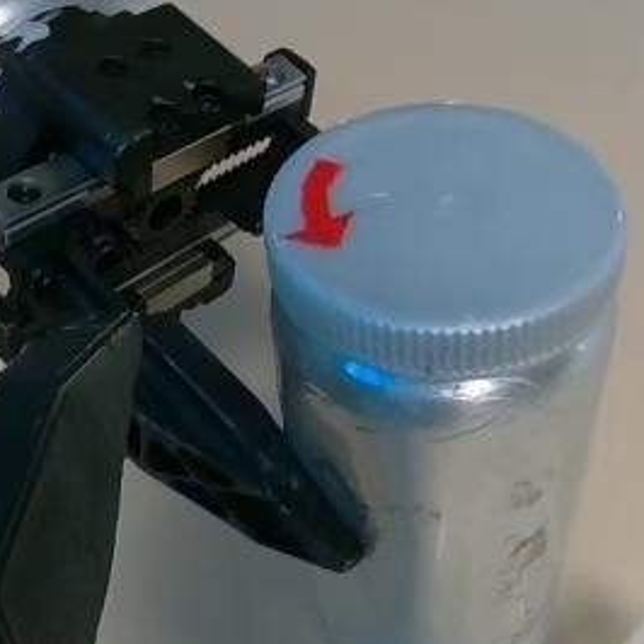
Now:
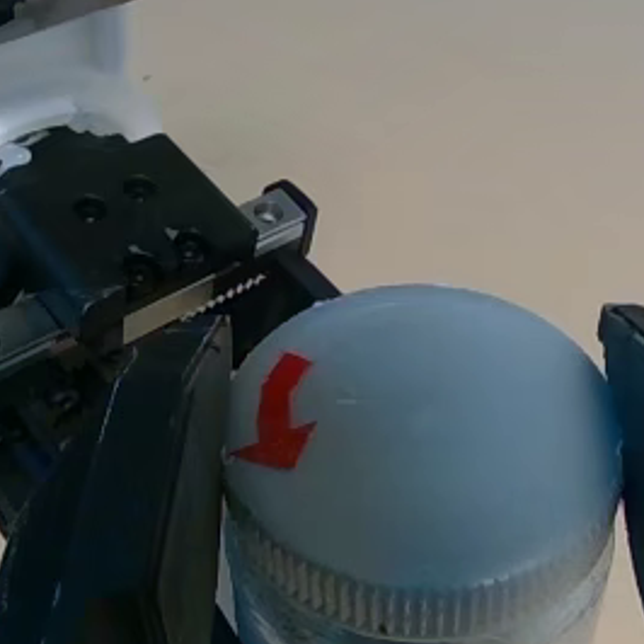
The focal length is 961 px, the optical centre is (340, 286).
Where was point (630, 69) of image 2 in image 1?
[631, 23]
